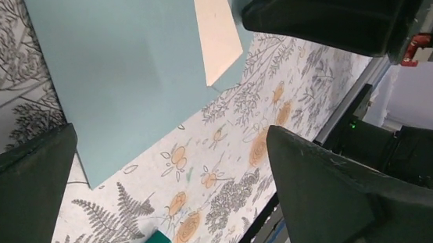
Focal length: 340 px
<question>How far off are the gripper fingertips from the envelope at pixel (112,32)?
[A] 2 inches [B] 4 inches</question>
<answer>[A] 2 inches</answer>
